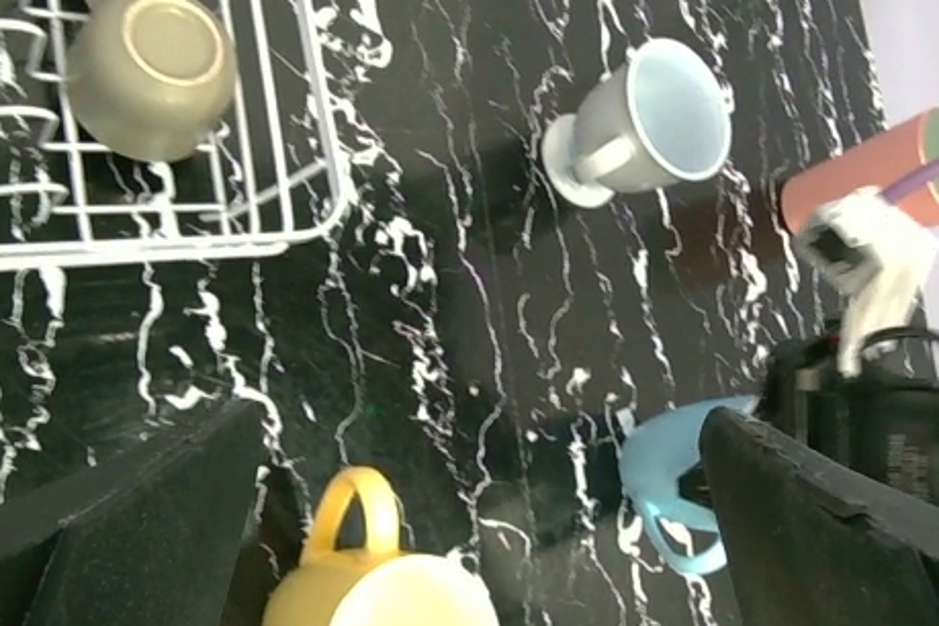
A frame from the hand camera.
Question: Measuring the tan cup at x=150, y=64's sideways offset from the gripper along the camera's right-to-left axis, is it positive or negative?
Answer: positive

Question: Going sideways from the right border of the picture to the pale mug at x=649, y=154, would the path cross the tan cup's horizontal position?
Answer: no

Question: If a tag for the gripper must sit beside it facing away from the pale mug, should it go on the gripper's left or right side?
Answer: left

